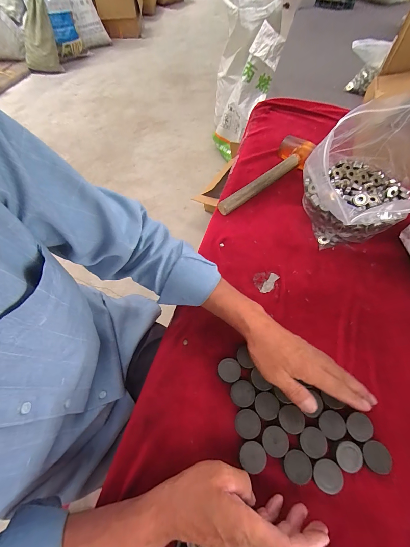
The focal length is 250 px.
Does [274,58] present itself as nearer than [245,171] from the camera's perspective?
No

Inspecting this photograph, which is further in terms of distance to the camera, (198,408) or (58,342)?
(198,408)

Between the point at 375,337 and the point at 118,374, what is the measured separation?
0.421 m

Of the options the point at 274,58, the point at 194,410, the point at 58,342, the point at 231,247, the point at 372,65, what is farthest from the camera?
the point at 274,58

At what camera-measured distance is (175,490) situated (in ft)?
0.829

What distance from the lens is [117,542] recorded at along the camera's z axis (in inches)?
9.19

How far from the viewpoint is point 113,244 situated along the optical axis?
0.985 feet

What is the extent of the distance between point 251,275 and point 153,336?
0.215 meters

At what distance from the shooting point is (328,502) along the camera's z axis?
28.9 centimetres

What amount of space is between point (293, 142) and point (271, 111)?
228 millimetres

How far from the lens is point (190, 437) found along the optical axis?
12.73 inches

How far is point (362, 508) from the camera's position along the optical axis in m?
0.291

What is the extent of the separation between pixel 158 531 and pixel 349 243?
0.517m

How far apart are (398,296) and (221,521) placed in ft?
1.347

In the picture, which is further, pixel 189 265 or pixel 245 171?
pixel 245 171

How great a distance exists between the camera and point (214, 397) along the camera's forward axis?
343mm

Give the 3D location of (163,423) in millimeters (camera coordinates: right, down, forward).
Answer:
(-56, 202, 334)

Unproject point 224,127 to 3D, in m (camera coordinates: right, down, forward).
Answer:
(0.126, -0.965, 1.632)

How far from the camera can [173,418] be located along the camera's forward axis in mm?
336

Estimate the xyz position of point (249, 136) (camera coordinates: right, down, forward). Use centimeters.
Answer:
(12.2, -37.2, 67.0)

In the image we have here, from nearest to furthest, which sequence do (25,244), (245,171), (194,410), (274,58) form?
(25,244), (194,410), (245,171), (274,58)

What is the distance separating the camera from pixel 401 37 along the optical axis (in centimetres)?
55.4

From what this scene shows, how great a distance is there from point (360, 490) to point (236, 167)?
615 mm
